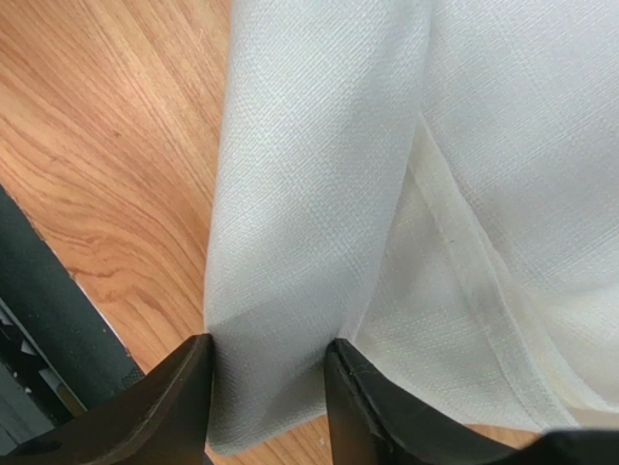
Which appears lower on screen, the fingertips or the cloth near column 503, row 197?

The fingertips.

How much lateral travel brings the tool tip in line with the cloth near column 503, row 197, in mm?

Right 67 mm.

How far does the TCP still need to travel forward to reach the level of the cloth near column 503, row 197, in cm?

3.2 cm.

